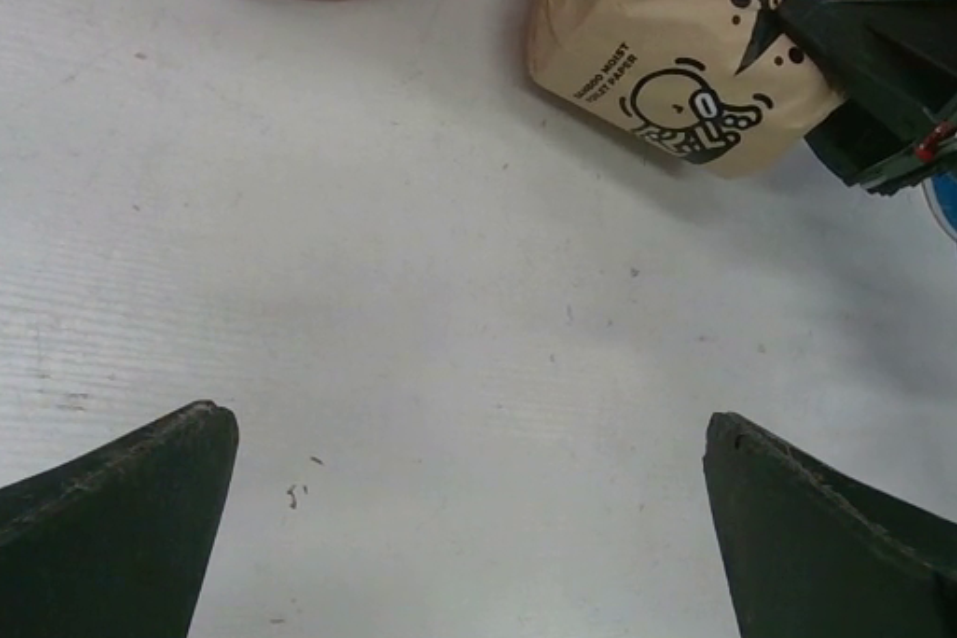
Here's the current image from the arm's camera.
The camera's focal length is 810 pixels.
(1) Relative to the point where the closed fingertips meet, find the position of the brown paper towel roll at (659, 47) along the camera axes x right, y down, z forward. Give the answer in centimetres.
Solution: [7.2, -13.2, 17.6]
